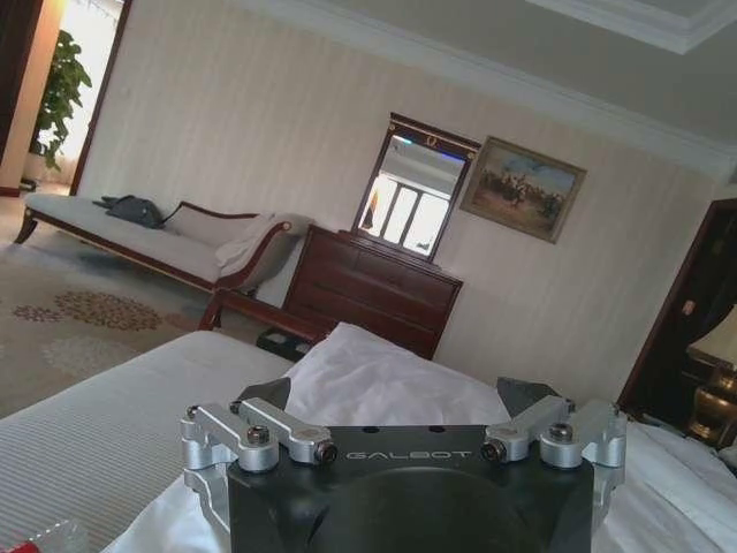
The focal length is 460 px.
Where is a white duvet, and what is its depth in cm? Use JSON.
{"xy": [676, 501], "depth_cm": 123.7}
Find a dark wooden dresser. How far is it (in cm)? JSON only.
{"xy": [354, 281], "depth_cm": 325.5}
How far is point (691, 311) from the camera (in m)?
3.361
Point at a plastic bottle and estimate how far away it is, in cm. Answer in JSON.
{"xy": [67, 532], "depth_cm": 61.9}
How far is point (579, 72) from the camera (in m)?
3.057
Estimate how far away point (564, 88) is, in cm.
337.5
